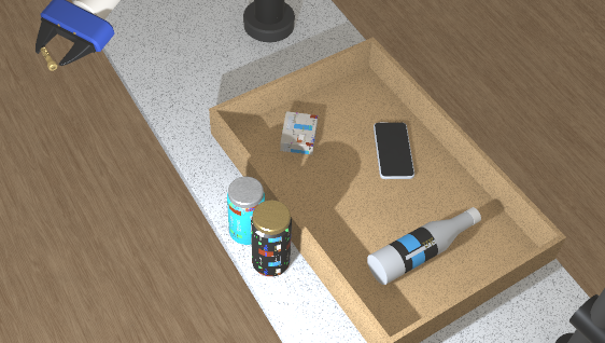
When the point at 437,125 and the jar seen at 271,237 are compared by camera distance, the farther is the point at 437,125.
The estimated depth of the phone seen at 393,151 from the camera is 5.5 feet.
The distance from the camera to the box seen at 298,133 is 5.5 feet.
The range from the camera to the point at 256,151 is 5.5 feet.
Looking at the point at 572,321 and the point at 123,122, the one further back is the point at 123,122.
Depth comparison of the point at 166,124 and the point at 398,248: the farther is the point at 166,124.
